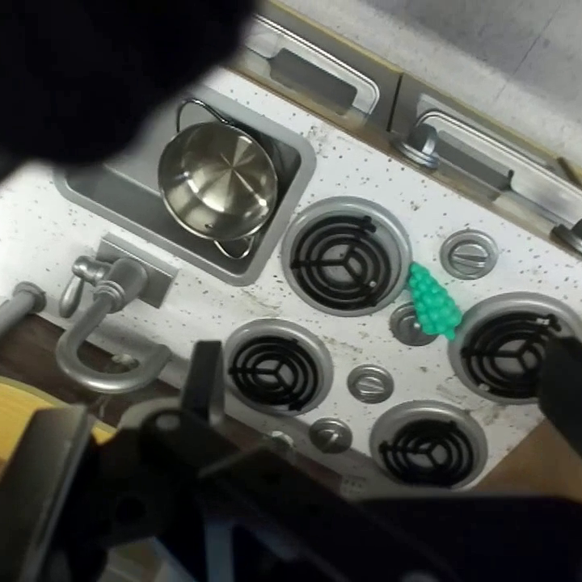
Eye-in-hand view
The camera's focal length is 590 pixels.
(1) Does the blue toy surpass 4 in in width?
Solution: no
(2) How far away from the viewer does the knob sit? I need it in inches. Just the number.
Solution: 24.8
(3) I need the actual distance from the burner at (346, 258) to the blue toy at (435, 301), not the on-screen one. I need it in inches. Just the number.
Solution: 3.9
(4) What's the span of the blue toy along its longest direction? I need it in inches. Just the number.
Solution: 3.2
